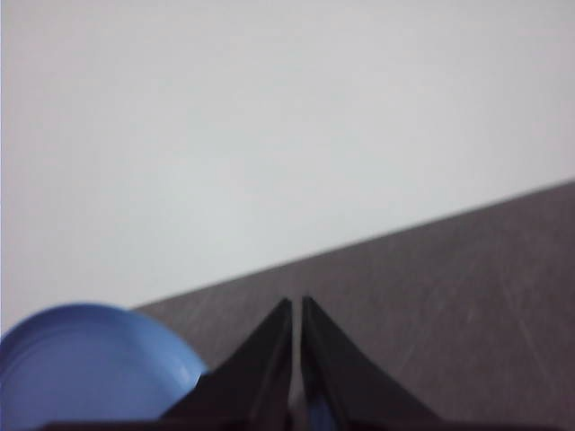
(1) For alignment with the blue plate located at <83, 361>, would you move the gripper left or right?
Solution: left
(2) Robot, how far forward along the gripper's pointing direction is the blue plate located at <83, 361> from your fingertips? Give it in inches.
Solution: 5.9 inches
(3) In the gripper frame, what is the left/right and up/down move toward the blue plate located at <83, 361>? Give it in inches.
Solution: 6.5 inches to the left, then 5.9 inches down
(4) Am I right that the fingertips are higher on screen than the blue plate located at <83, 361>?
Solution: yes
